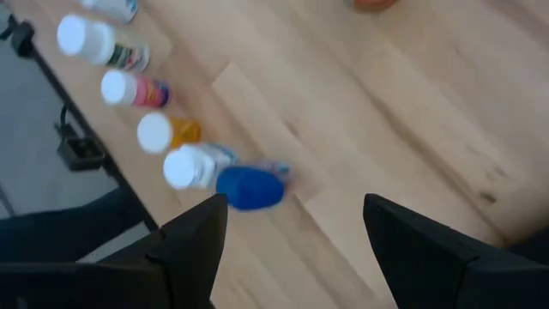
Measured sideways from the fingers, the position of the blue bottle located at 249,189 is 3.3 centimetres to the left.
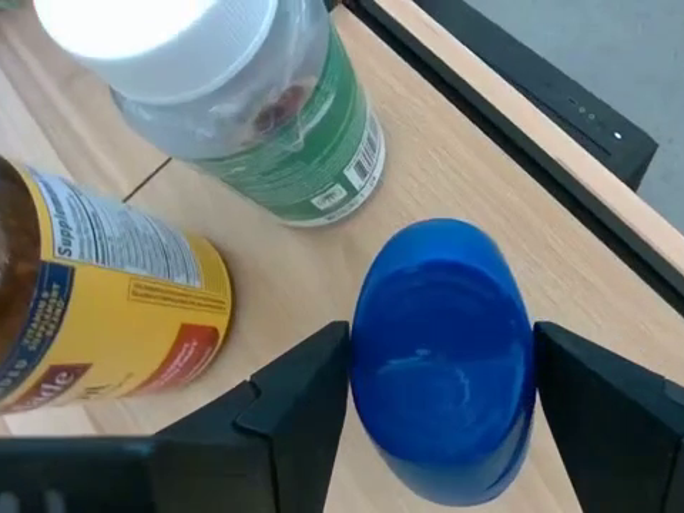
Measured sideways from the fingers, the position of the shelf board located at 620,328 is 7.2 centimetres to the right.
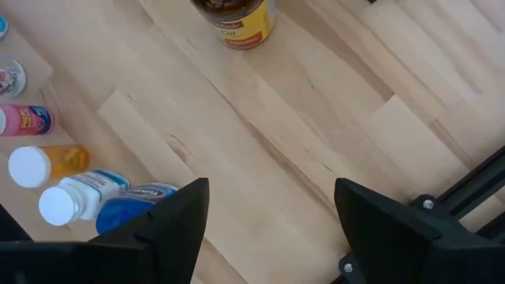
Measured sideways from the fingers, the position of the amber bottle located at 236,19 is 2.3 centimetres to the left.
